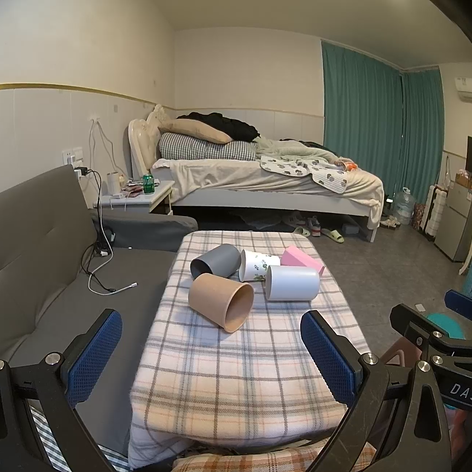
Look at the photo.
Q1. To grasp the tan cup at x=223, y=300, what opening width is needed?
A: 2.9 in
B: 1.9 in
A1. A

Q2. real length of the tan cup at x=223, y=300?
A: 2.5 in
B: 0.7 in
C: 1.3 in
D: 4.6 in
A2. D

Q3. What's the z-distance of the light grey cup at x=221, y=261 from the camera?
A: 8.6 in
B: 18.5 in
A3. B

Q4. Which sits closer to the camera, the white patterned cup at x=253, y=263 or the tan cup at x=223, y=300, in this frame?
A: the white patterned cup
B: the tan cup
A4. B

